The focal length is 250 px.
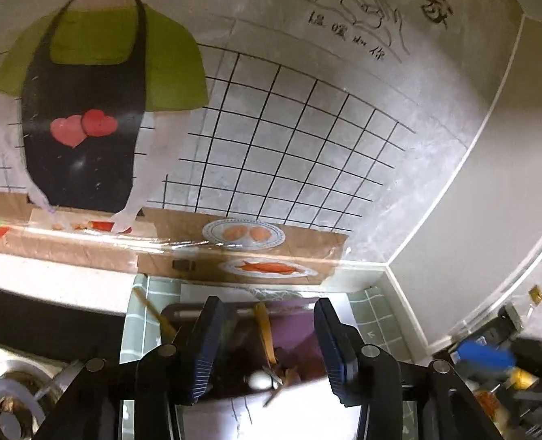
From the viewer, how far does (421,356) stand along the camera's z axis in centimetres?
33.3

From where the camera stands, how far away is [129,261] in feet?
1.019

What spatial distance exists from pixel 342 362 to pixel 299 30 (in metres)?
0.254

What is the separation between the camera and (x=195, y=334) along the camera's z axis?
8.3cm

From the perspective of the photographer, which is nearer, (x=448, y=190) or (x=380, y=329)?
(x=448, y=190)

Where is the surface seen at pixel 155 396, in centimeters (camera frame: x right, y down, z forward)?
(-3.3, 4.9, 5.1)

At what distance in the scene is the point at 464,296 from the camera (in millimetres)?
299

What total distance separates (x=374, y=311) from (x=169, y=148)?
17.14 inches

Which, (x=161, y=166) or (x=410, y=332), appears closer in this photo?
(x=161, y=166)

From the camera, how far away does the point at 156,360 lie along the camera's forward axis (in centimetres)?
6.6

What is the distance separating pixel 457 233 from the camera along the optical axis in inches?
13.15

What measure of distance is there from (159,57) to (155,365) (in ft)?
0.770

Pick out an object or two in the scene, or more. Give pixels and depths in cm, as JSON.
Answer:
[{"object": "wall sticker", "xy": [104, 98], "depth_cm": 18.3}]

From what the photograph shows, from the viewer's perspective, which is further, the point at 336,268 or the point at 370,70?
the point at 336,268

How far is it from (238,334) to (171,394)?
0.578 feet

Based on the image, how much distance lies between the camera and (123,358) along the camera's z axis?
0.217m

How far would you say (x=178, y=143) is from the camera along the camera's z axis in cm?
23.8

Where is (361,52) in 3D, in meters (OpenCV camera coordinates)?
(0.094, -0.178, 0.205)
